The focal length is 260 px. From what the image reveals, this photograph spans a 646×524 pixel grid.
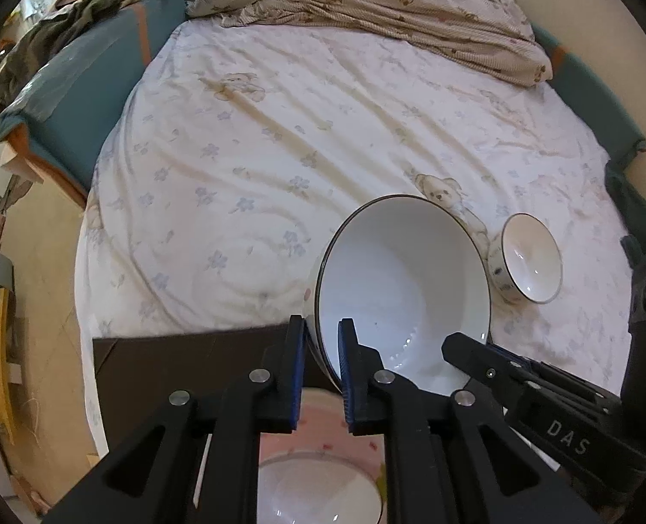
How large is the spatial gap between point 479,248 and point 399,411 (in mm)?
298

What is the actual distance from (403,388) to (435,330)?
3.69 inches

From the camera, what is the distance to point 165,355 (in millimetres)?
232

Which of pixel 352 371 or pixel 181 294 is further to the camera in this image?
pixel 181 294

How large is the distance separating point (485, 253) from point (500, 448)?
297 millimetres

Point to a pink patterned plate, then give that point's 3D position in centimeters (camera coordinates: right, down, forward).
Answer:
(318,417), at (-0.3, 13.5, 20.1)

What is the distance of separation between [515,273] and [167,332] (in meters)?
0.41

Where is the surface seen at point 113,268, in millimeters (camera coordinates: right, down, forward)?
(-264, 9, 256)

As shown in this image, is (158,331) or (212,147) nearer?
(158,331)

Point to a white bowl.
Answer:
(313,502)

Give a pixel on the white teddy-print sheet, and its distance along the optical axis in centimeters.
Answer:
(275, 134), 33.7 centimeters

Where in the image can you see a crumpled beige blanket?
(383,10)

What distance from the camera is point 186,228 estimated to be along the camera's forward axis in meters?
0.29

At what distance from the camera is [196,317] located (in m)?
0.25

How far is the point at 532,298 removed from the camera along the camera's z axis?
225 millimetres

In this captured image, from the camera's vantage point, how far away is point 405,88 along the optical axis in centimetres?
39.3

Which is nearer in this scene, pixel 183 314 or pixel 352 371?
pixel 352 371

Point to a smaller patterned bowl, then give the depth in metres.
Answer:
[528,258], 0.269 metres

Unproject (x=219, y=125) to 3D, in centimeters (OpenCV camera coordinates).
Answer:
(-15.5, -20.6, 33.9)

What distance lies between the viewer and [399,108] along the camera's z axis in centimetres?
36.7

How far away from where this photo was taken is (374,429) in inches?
2.27

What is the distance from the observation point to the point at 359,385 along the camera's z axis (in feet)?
0.22
